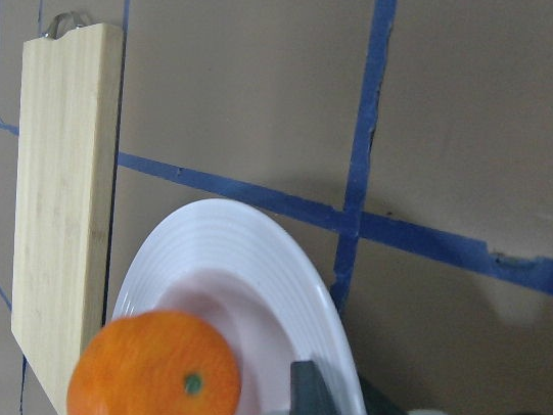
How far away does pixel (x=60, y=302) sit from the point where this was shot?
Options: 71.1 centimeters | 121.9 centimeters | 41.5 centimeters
41.5 centimeters
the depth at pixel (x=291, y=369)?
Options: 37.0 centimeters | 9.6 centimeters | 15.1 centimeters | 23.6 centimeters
15.1 centimeters
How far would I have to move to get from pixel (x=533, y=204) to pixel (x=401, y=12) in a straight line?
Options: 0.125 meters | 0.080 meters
0.080 meters
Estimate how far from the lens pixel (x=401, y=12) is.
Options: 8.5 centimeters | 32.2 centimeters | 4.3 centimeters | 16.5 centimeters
16.5 centimeters
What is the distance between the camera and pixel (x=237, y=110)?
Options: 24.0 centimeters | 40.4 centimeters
24.0 centimeters
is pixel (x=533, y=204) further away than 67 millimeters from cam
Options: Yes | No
Yes
